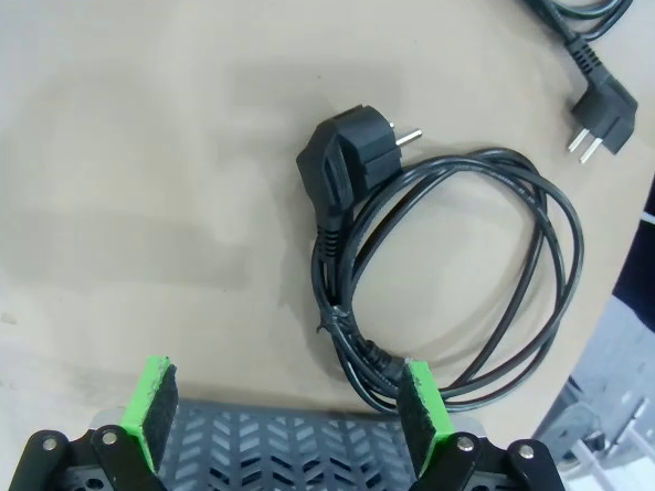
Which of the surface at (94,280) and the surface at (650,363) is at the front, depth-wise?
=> The surface at (94,280)
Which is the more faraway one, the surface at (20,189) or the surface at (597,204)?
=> The surface at (597,204)
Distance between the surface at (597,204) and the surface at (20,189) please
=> ~33.8 centimeters
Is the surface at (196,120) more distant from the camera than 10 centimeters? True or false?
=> True
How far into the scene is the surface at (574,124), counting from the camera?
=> ~20.0 centimeters
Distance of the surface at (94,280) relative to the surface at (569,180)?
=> ~27.6 centimeters
